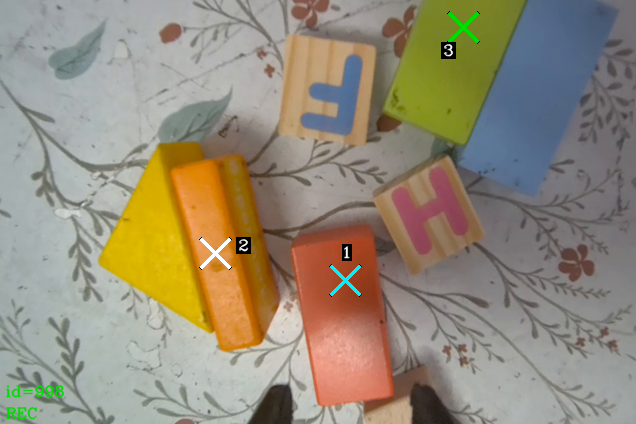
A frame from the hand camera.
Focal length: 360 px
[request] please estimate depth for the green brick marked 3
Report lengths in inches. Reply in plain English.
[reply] Around 4.5 inches.
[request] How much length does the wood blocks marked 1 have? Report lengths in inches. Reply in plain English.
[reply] Roughly 2.4 inches.
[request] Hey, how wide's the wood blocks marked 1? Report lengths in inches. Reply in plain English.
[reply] Something like 1.2 inches.
